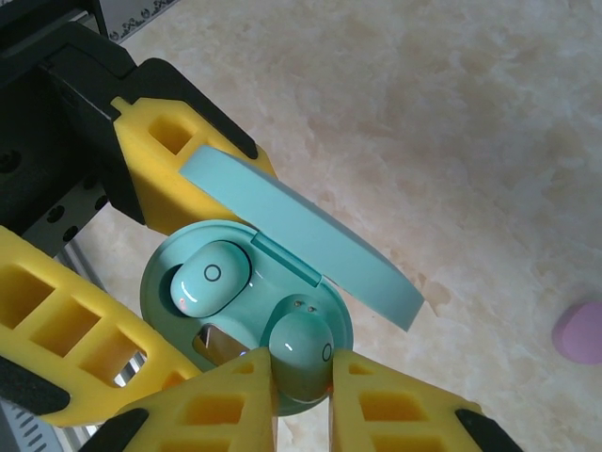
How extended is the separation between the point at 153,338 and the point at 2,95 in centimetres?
6.8

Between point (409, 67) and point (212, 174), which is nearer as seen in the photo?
point (212, 174)

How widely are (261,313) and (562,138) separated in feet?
1.429

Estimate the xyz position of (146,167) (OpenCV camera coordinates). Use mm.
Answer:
(-43, -18, 103)

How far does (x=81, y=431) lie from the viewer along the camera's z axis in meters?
0.382

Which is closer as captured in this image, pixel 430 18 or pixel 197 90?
pixel 197 90

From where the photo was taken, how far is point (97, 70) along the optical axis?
0.320 ft

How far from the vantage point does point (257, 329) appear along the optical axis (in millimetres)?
95

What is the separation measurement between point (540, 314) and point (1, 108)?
418mm

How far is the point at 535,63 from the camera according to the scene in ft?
1.385

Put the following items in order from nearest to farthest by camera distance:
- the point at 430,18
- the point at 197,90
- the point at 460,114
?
the point at 197,90, the point at 460,114, the point at 430,18

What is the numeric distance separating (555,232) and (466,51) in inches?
9.20

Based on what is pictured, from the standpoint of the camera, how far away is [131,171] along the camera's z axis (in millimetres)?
111

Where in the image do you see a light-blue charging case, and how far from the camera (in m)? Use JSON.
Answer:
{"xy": [240, 311], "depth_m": 0.096}

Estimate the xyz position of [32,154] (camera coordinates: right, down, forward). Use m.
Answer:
(-0.075, -0.021, 0.103)

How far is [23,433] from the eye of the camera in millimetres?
391

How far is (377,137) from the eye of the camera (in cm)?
42.4

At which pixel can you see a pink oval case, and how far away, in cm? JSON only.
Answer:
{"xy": [580, 331], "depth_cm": 32.4}

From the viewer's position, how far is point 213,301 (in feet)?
0.299
